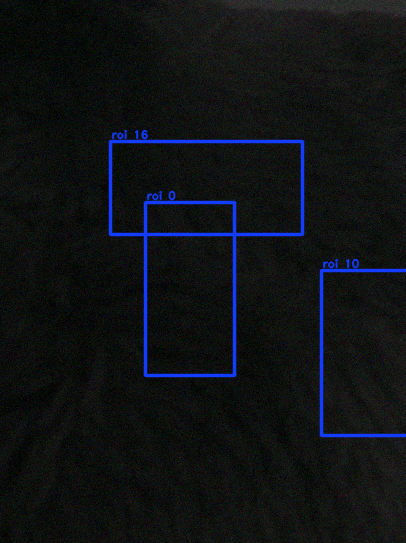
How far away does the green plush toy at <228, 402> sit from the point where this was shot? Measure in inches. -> approximately 2.0 inches
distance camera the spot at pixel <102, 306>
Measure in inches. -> approximately 2.1 inches
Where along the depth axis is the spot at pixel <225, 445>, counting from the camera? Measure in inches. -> approximately 2.0 inches
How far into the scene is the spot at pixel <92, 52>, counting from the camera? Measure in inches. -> approximately 2.5 inches
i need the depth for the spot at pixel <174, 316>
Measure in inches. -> approximately 2.1 inches
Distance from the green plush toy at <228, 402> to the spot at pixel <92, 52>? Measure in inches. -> approximately 1.5 inches
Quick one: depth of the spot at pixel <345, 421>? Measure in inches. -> approximately 2.0 inches
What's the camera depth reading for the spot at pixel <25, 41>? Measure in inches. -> approximately 2.5 inches
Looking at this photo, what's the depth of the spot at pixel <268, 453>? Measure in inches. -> approximately 2.0 inches
